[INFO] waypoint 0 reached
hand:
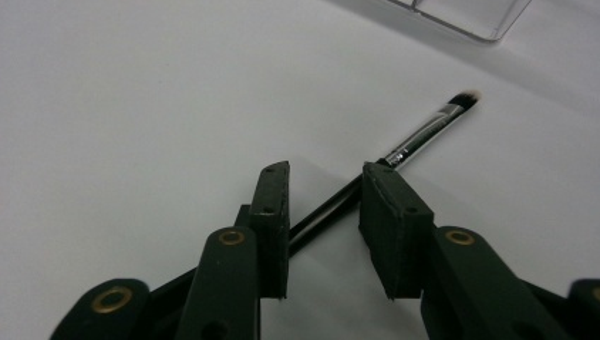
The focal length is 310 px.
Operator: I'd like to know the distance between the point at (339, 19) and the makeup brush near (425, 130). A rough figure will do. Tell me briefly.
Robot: The distance is about 7 centimeters.
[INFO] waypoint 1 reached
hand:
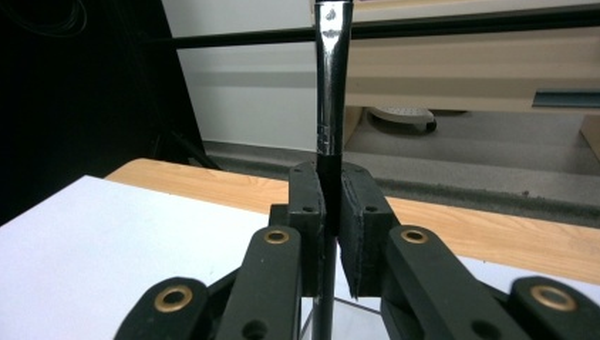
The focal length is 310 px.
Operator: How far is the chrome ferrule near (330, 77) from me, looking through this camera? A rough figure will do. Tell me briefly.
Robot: 8 centimeters from the camera.
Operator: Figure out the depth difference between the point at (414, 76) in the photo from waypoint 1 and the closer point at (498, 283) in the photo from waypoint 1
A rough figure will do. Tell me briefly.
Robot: Depth difference is 96 centimeters.
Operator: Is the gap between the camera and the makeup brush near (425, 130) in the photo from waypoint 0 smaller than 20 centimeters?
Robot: yes
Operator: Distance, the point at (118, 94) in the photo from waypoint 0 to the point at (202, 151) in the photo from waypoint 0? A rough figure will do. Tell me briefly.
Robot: Close to 5 centimeters.
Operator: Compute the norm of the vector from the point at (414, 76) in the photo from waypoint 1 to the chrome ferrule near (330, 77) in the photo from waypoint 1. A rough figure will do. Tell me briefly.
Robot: Around 127 centimeters, point to point.
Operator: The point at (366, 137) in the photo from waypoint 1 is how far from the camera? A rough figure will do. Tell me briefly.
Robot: 180 centimeters, roughly.
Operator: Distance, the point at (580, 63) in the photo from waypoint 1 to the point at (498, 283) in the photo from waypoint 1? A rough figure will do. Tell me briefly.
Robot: Around 112 centimeters, point to point.
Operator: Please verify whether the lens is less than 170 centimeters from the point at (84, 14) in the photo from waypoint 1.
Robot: yes
